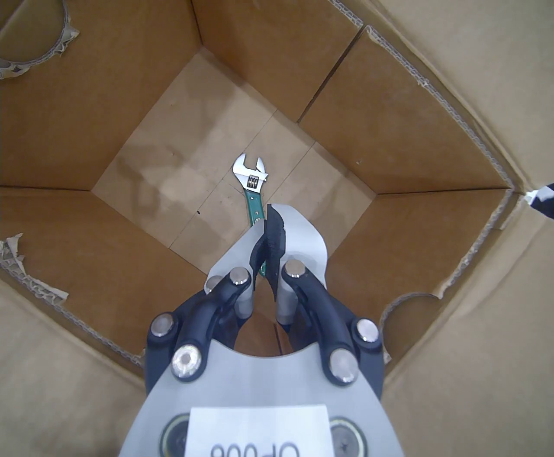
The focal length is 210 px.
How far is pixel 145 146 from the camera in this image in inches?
9.51

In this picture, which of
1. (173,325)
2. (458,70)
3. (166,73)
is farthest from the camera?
(166,73)

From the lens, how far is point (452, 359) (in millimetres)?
134

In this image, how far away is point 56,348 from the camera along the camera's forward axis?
0.10 metres

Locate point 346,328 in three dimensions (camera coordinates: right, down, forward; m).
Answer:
(0.025, 0.037, 0.067)

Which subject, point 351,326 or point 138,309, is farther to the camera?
point 138,309

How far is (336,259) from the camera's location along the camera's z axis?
27.0cm

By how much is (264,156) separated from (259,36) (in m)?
0.12

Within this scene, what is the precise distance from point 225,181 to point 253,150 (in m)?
0.05

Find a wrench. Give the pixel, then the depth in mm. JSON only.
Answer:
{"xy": [252, 183], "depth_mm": 257}

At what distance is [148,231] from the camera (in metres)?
0.25

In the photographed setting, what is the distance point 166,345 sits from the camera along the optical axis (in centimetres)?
6.4

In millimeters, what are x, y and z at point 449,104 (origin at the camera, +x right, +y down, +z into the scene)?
(109, -69, 117)

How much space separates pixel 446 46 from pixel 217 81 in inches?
8.90

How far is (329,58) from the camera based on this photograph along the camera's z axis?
5.58 inches

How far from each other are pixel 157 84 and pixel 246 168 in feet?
0.43

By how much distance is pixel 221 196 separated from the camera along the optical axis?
25.9cm

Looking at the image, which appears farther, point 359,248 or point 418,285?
point 359,248
